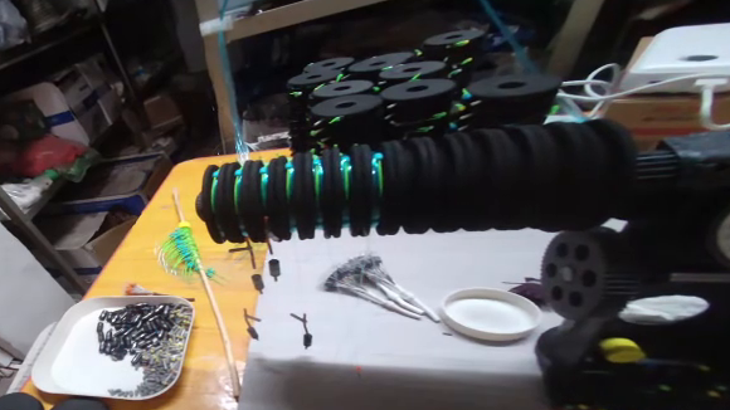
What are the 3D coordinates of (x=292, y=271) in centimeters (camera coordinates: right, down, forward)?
(-5.6, 7.8, 38.7)

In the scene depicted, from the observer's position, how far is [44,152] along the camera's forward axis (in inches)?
38.71

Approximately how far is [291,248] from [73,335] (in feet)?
0.803

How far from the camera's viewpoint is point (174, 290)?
0.370 meters

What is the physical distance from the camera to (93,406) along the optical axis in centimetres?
22.5

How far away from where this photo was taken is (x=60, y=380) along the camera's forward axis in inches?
9.80

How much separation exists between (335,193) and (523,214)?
86 millimetres

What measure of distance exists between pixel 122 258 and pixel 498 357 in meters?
0.363

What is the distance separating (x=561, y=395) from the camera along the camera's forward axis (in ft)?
0.946

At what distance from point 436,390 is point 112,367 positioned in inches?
9.35

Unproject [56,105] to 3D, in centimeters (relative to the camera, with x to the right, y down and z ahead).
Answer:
(-85.4, -44.2, 105.9)

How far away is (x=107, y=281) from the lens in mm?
374

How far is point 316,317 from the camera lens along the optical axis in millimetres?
333

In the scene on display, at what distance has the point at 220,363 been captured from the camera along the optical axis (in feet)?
0.945

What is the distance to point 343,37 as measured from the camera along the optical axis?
99.8cm

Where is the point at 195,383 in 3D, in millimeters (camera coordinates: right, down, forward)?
(-109, 177, 267)
